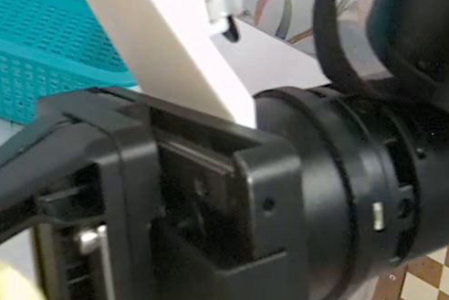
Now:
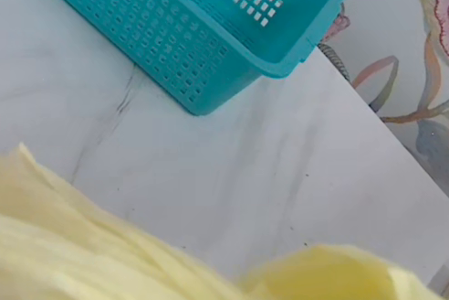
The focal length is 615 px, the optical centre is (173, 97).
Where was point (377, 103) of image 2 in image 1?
[283, 28]
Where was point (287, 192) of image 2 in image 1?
hidden
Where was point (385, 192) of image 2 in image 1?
hidden
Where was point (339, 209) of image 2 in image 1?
hidden
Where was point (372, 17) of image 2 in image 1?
out of view
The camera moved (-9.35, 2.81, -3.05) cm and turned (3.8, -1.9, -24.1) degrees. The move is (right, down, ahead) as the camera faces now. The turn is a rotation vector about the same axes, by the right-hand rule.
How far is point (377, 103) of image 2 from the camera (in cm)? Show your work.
In image 1: (283, 28)
Lens distortion: small, but non-square pixels can throw off triangulation
Depth ~ 83.0 cm
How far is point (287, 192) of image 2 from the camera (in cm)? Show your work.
In image 1: hidden, so can't triangulate
Depth ~ 57.7 cm
